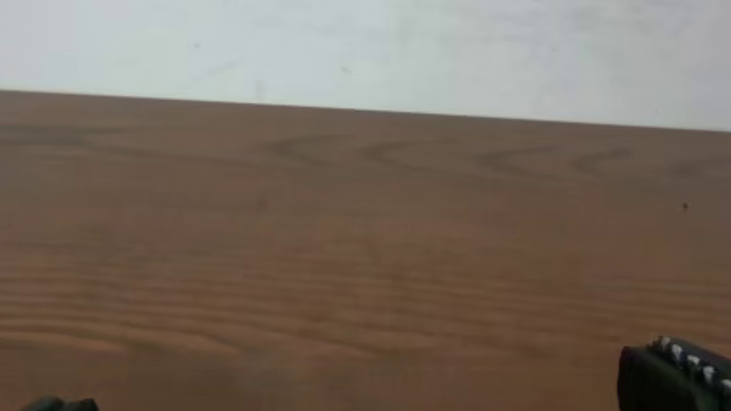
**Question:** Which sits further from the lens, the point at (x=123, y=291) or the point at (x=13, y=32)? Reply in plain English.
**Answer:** The farther one is the point at (x=13, y=32).

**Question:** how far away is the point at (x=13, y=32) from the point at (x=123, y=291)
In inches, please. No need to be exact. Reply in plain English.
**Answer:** 15 inches

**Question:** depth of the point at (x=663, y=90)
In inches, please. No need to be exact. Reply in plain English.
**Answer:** That's 25 inches.

